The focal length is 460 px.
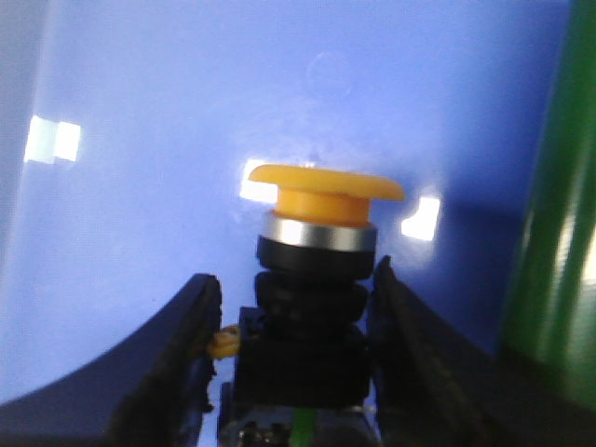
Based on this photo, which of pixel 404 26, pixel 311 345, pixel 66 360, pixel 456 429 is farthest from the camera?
pixel 66 360

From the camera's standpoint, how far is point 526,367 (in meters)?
0.09

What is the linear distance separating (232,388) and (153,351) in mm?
35

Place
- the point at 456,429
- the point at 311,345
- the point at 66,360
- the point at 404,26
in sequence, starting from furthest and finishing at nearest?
the point at 66,360, the point at 404,26, the point at 311,345, the point at 456,429

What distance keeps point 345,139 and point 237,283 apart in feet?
0.20

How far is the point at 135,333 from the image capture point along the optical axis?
0.09 meters

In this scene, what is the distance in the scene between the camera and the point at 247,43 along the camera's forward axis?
0.15 m

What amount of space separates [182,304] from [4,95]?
0.395 ft

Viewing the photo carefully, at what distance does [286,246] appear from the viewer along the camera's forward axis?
4.27 inches

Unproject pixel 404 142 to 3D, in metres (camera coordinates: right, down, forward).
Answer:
(0.034, -0.019, 0.148)

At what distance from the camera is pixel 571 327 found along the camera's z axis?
84 millimetres

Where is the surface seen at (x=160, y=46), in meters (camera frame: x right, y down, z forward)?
(-0.048, -0.055, 0.160)

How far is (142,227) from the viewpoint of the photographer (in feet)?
0.54

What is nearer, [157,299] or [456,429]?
[456,429]

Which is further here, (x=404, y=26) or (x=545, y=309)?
(x=404, y=26)

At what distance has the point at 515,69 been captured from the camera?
144 millimetres

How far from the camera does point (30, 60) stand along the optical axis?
166mm

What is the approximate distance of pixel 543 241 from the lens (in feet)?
0.29

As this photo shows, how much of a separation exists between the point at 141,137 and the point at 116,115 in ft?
0.04

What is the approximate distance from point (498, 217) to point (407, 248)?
1.15 inches

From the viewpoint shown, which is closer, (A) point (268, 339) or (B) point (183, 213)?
(A) point (268, 339)

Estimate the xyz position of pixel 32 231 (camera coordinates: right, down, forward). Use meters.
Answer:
(-0.099, 0.011, 0.171)

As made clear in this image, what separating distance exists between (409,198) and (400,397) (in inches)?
2.76
